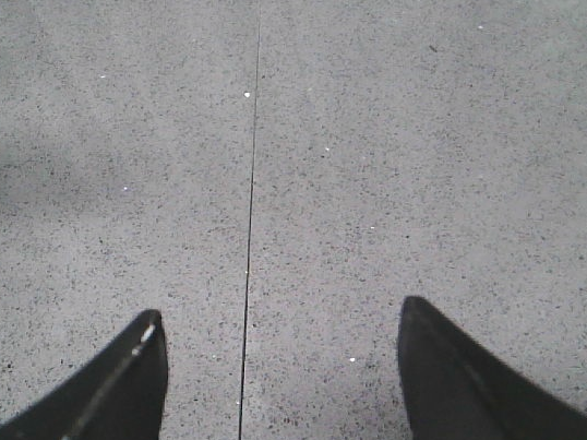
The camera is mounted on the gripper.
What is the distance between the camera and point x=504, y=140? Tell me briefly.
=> Along the camera's viewing axis, point x=504, y=140 is 44.2 centimeters out.
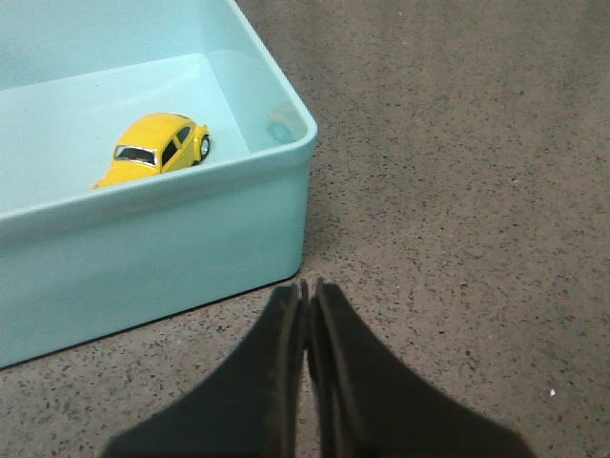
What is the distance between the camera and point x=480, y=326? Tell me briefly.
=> Along the camera's viewing axis, point x=480, y=326 is 25.0 centimeters out.
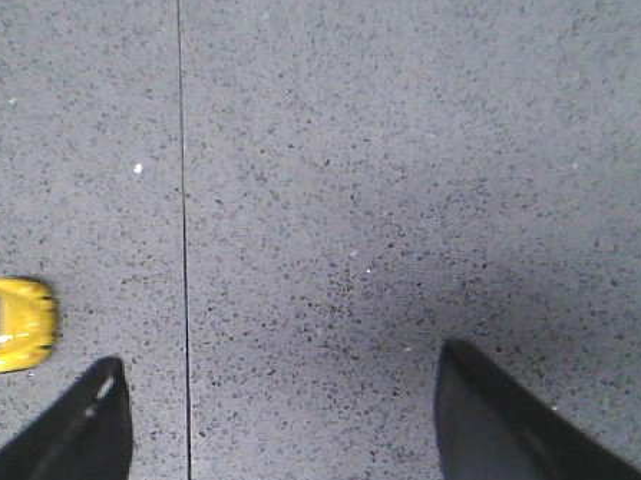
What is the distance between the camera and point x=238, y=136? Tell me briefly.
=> Along the camera's viewing axis, point x=238, y=136 is 38.0 centimeters out.
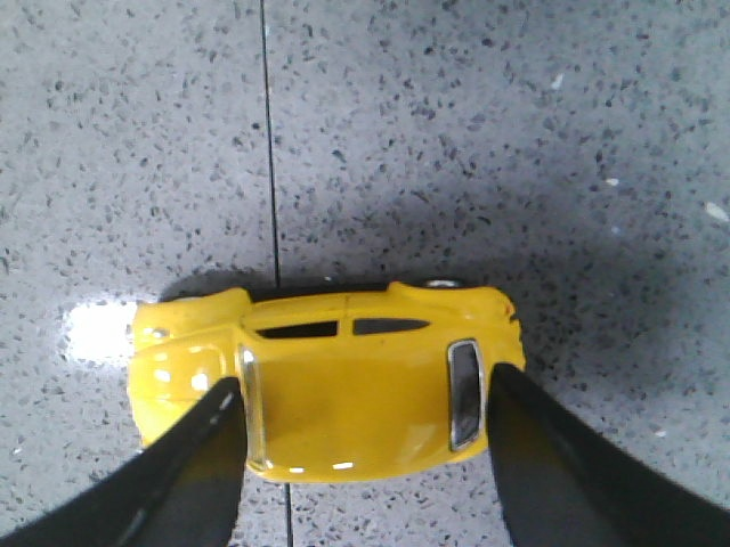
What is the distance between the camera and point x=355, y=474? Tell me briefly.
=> Along the camera's viewing axis, point x=355, y=474 is 12.7 centimeters out.
